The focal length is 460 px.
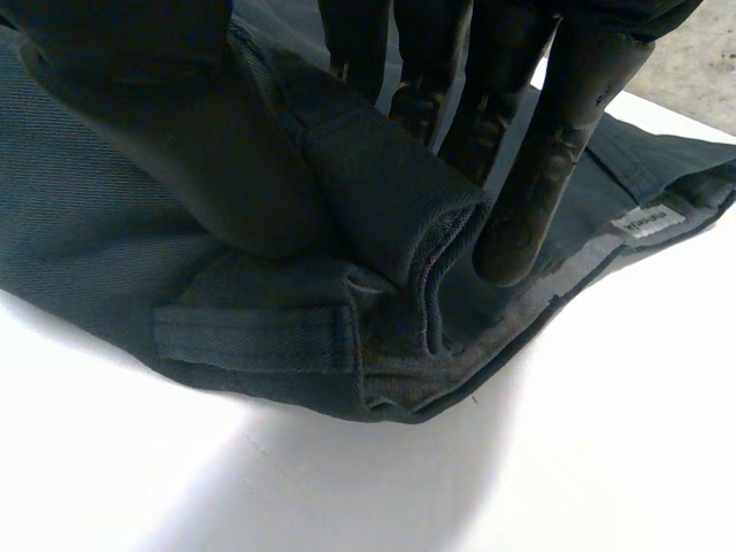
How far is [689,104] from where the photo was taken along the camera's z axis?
0.587 m

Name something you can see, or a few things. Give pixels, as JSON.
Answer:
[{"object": "small label", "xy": [649, 219]}, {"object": "waistband", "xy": [415, 219]}]

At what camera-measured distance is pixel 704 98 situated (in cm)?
57.5

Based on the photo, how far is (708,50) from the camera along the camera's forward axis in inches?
21.90
